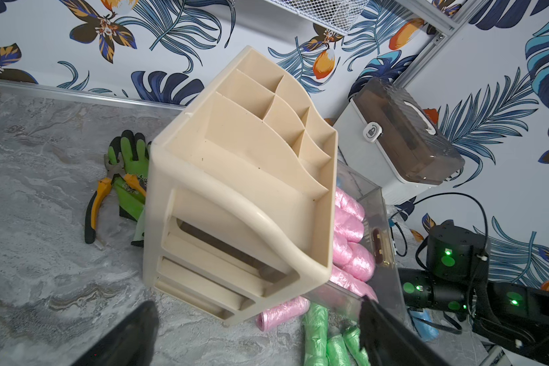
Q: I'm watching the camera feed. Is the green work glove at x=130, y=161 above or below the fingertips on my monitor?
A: Above.
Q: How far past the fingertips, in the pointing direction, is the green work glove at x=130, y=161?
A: 334 mm.
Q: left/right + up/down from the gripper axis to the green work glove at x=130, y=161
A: Left: 246 mm, down: 60 mm.
